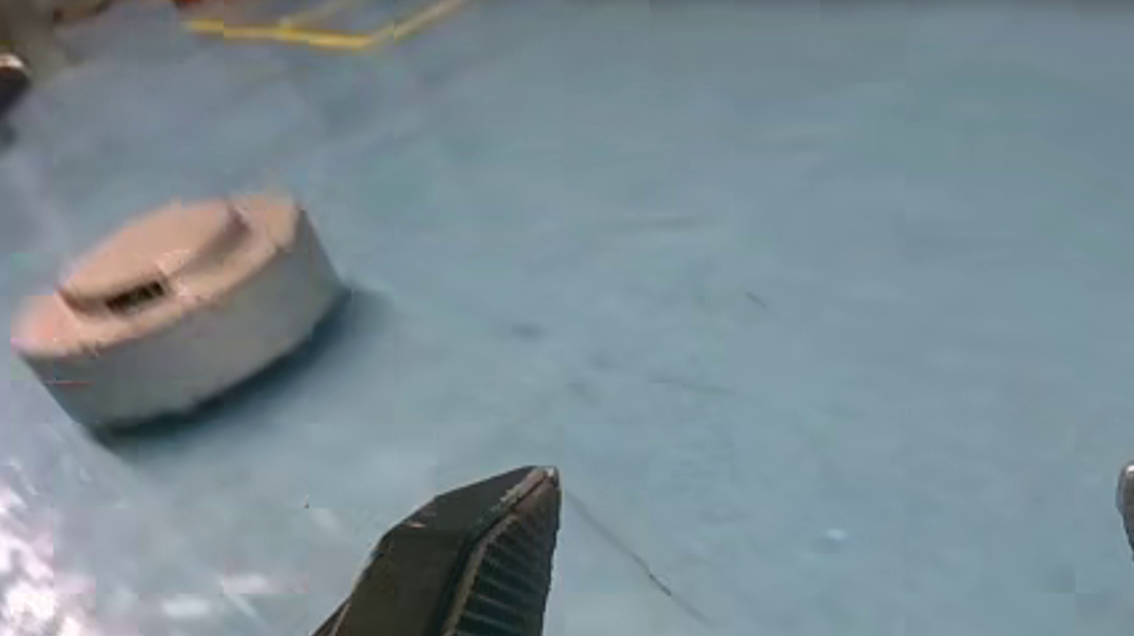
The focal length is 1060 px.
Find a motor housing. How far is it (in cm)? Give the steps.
Location: (177, 304)
Edges: (40, 380), (315, 234)
Size in pixels = sqrt((315 - 40)^2 + (380 - 234)^2) = 311 px
Actual size: about 9.3 cm
Depth = focal length * actual size / size in pixels = 1060 * 9.3 / 311 = 31.7 cm
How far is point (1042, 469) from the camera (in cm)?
22.0
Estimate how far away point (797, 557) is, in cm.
21.7
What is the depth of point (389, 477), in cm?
27.4
